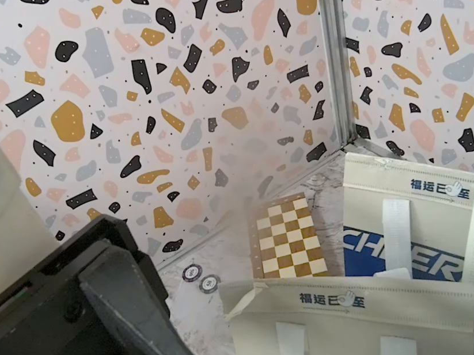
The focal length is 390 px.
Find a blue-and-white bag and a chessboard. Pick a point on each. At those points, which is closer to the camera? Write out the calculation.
Blue-and-white bag: at (374, 340), depth ≈ 31.2 cm
Chessboard: at (285, 247), depth ≈ 67.5 cm
Compare the depths: 31.2 < 67.5
Closer: blue-and-white bag
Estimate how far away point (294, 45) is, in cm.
78.3
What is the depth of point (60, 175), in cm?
70.0
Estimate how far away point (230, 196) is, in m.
0.88
